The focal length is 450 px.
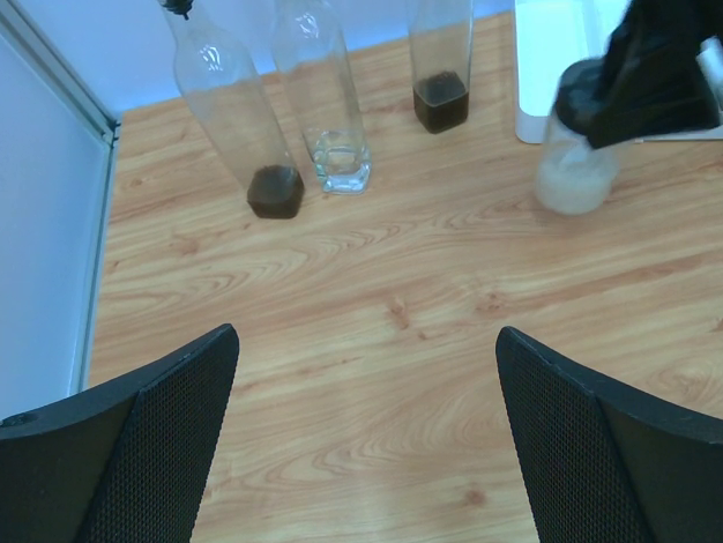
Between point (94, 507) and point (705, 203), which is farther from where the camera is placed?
point (705, 203)

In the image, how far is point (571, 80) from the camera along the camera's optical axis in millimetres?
318

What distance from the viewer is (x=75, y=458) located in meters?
0.07

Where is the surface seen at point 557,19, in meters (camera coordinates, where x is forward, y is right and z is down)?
(0.603, 0.266, -0.343)

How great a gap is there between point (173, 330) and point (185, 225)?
13.6 centimetres

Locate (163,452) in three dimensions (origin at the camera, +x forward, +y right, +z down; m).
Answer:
(0.095, -0.042, 0.038)

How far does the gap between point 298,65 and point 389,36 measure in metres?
0.35

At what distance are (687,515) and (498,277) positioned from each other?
1.269 feet

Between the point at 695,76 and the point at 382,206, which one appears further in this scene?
the point at 382,206

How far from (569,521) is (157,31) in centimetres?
70.6

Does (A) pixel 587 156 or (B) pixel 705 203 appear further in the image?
(B) pixel 705 203

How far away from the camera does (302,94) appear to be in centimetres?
40.1

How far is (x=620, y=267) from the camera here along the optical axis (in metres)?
0.42

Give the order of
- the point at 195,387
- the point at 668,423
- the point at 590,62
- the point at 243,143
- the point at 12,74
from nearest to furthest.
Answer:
the point at 668,423
the point at 195,387
the point at 590,62
the point at 243,143
the point at 12,74

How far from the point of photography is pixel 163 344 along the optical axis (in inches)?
18.30

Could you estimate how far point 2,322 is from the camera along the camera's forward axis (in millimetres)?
446

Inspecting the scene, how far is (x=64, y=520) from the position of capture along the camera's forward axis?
67 mm

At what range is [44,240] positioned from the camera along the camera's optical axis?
0.53 meters

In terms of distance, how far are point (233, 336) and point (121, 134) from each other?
620mm

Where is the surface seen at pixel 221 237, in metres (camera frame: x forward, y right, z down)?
(0.520, -0.161, -0.039)

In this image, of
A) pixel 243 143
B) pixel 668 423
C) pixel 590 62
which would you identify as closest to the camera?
pixel 668 423

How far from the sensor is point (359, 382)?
40.9 cm

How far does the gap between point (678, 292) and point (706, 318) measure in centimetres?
3.0
